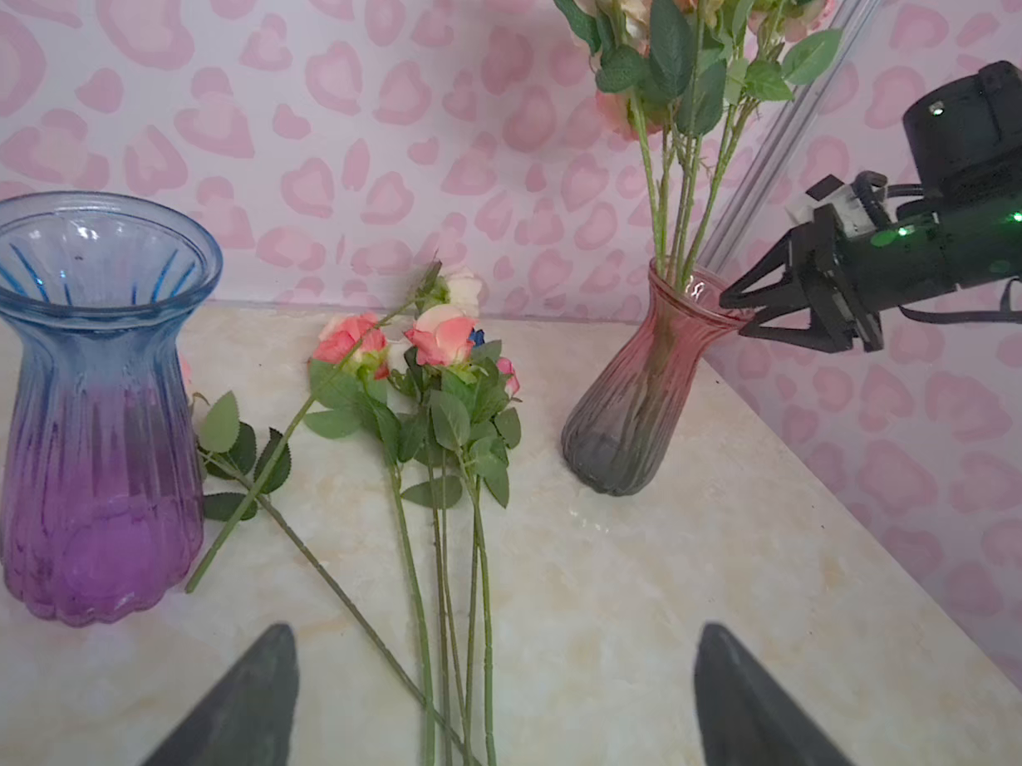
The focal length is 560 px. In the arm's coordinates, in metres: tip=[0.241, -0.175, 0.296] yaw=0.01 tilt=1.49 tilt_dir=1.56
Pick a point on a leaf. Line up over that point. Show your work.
Leaf: pixel (216, 435)
Spot straight below the gripper: below the picture
Offset right in the picture ≈ -0.133 m
Offset up in the picture ≈ 0.278 m
Picture right, in the arm's axes = (cos(yaw), sin(yaw)) = (cos(0.01), sin(0.01)) = (1.000, 0.010)
Picture up, in the arm's axes = (-sin(yaw), cos(yaw)) = (-0.010, 1.000)
Move = offset right × picture right + offset up × picture up = -0.133 × (1.000, 0.010) + 0.278 × (-0.010, 1.000) = (-0.136, 0.277) m
New position = tip + move = (0.241, -0.175) + (-0.136, 0.277) = (0.105, 0.102) m
Length of the move = √((-0.136)² + 0.277²) = 0.309 m
Already lined up (within 0.02 m)? 0.309 ≥ 0.02, so no
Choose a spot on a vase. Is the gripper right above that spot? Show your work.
Vase: pixel (94, 269)
Spot straight below the gripper: below the picture
Offset right in the picture ≈ -0.177 m
Offset up in the picture ≈ 0.203 m
Picture right, in the arm's axes = (cos(yaw), sin(yaw)) = (cos(0.01), sin(0.01)) = (1.000, 0.010)
Picture up, in the arm's axes = (-sin(yaw), cos(yaw)) = (-0.010, 1.000)
Move = offset right × picture right + offset up × picture up = -0.177 × (1.000, 0.010) + 0.203 × (-0.010, 1.000) = (-0.179, 0.201) m
New position = tip + move = (0.241, -0.175) + (-0.179, 0.201) = (0.062, 0.026) m
Length of the move = √((-0.179)² + 0.201²) = 0.269 m
Lined up (within 0.02 m)? 0.269 ≥ 0.02, so no
